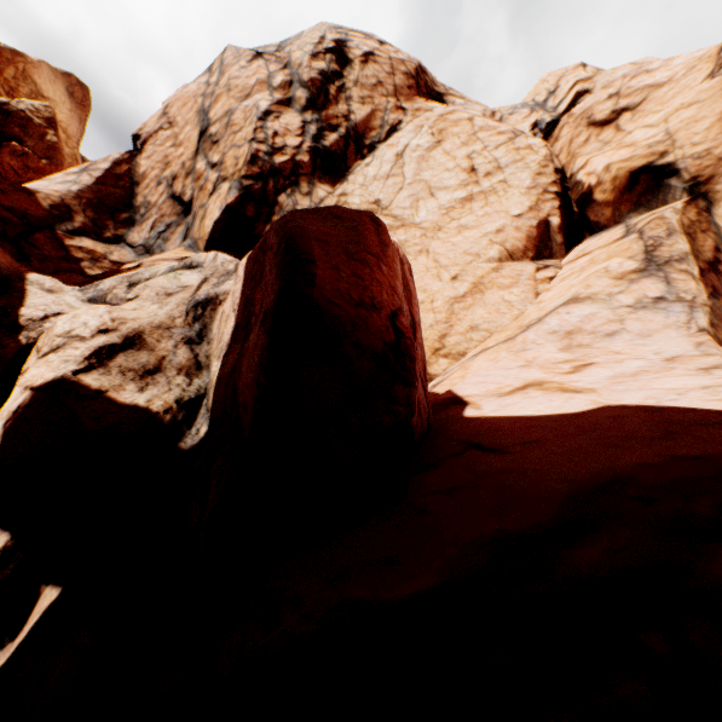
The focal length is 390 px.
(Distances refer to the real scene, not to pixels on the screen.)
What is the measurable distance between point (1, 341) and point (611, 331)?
13107mm

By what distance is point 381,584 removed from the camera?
9.59ft

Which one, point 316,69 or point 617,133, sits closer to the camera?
point 617,133

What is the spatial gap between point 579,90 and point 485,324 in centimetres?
1865

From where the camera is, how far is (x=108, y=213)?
20.9m

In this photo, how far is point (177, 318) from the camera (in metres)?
6.71

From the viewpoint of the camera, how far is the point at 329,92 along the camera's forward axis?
20158mm

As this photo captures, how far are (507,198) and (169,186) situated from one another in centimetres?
1741

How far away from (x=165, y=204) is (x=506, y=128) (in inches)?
704

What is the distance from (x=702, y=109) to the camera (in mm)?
13074

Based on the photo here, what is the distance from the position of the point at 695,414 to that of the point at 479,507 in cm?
280

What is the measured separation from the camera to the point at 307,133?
18.9 metres

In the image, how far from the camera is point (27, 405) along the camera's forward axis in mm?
5012

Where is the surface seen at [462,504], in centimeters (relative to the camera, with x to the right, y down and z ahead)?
(95, 135, 361)

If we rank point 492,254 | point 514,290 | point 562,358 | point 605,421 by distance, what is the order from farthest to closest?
point 492,254, point 514,290, point 562,358, point 605,421

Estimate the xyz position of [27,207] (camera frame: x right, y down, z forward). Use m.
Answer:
(-15.24, -7.00, 17.54)

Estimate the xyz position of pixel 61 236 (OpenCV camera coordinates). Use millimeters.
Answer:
(-14349, -5942, 18379)

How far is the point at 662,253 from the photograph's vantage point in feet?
33.3

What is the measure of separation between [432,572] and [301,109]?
22112 mm

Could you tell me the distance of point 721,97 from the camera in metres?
12.8

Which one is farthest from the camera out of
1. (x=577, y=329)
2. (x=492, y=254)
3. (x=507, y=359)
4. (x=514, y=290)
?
(x=492, y=254)

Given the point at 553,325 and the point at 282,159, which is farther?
the point at 282,159

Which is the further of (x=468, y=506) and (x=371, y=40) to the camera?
(x=371, y=40)
